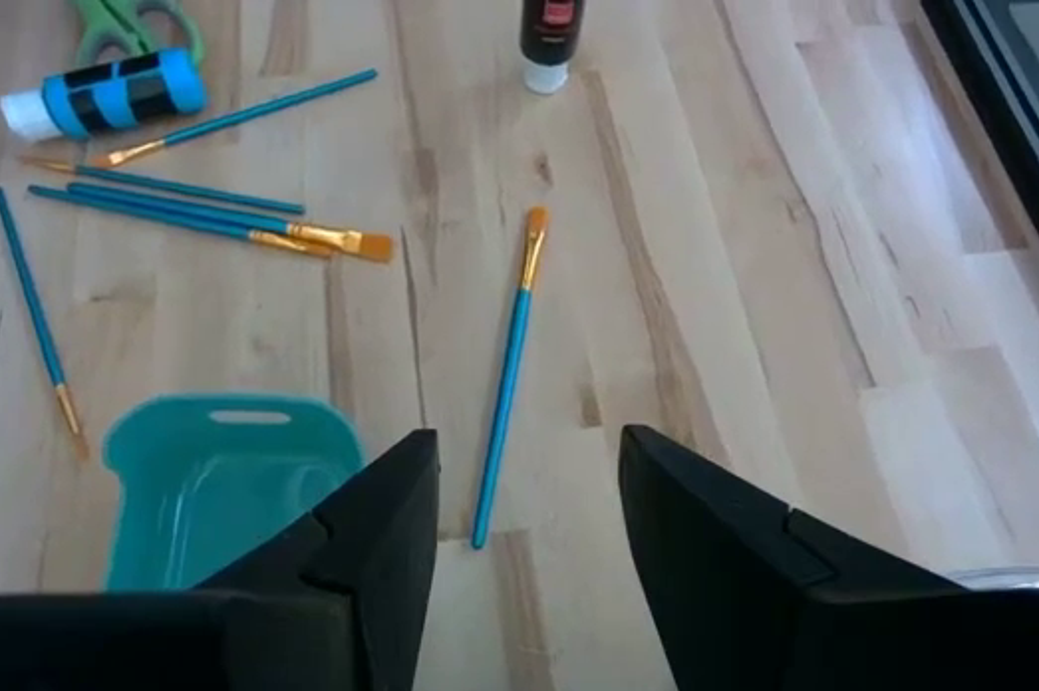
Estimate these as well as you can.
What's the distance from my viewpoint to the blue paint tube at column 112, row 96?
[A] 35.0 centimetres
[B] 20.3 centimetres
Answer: [A]
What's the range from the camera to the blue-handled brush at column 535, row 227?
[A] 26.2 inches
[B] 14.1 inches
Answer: [B]
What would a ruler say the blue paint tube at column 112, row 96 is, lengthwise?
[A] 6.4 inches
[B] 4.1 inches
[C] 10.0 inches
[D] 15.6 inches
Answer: [B]
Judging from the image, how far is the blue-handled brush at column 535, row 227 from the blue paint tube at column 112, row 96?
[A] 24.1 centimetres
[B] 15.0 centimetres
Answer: [A]
